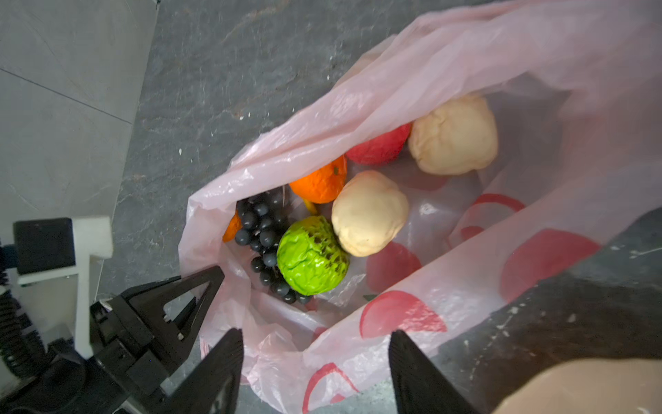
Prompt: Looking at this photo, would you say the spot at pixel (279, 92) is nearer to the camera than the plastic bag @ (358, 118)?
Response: No

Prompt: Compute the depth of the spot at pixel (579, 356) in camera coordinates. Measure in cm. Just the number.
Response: 18.2

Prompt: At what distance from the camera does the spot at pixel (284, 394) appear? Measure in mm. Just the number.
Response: 207

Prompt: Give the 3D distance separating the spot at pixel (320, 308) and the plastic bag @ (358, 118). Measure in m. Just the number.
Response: 0.194

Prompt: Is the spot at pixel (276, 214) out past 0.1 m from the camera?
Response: Yes

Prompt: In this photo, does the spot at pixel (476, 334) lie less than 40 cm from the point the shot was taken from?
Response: Yes

